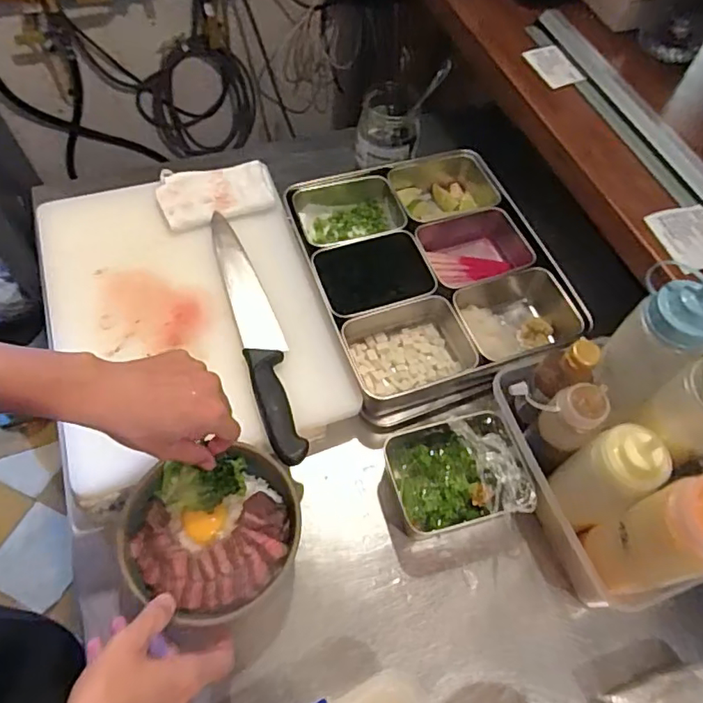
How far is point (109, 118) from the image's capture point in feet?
4.170

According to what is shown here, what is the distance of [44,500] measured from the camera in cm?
147.3

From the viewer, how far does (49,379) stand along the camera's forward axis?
410 millimetres

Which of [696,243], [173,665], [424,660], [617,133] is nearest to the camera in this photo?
[173,665]

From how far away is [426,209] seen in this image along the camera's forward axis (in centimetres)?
81.2

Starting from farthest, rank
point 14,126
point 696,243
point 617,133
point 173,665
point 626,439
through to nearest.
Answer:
point 14,126, point 617,133, point 696,243, point 626,439, point 173,665

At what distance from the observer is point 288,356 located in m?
0.624

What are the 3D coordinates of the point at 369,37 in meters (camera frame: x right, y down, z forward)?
(0.040, -0.713, 1.256)

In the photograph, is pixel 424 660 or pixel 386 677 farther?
pixel 424 660

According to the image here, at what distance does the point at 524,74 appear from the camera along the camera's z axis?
731 millimetres

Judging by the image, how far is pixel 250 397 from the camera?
60.9 centimetres

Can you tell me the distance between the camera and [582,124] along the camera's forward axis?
697 millimetres

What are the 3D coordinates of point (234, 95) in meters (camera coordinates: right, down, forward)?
(-0.277, -0.609, 1.315)

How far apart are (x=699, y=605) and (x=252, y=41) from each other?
1.305 meters

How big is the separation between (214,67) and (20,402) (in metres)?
1.087

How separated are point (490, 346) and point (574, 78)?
0.378 m

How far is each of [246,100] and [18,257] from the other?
64.4 centimetres

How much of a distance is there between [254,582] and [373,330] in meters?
0.313

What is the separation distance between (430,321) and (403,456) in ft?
0.605

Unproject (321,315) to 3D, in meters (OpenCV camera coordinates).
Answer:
(-0.035, -0.042, 0.654)

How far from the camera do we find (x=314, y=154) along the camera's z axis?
0.877m

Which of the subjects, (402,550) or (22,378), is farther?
(402,550)

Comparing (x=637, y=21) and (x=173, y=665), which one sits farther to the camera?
(x=637, y=21)
